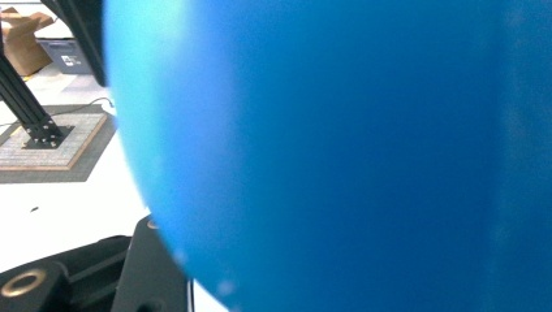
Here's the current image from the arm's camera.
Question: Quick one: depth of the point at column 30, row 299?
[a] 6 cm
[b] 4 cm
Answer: [a]

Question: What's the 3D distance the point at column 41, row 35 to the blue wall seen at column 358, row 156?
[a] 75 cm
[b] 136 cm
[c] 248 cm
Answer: [c]

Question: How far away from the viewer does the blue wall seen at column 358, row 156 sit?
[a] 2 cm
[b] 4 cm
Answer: [b]

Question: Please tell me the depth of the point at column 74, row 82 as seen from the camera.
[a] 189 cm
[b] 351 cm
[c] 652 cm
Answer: [a]

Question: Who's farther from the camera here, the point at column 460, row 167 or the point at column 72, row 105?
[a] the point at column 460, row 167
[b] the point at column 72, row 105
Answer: [b]

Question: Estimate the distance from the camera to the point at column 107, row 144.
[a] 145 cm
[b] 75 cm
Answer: [a]

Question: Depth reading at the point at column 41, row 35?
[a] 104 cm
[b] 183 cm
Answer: [b]

